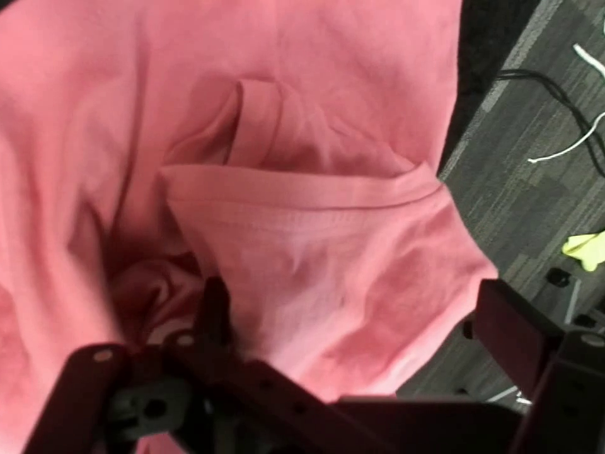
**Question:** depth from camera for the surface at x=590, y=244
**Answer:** 180.4 cm.

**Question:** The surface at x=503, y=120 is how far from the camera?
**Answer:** 137.0 cm.

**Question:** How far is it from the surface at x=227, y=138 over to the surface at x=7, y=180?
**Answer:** 6.9 cm.

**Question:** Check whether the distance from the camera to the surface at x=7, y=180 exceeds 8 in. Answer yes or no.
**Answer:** No.

